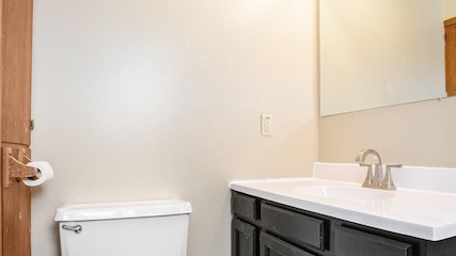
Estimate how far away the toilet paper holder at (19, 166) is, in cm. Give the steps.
Endpoints: (8, 146), (8, 187)
Real span ≈ 14.4 cm
Span in the image = 187 - 146 = 41 px
Focal length ≈ 310 px
Depth = focal length * real span / span in the image = 310 * 14.4 / 41 = 108.9 cm
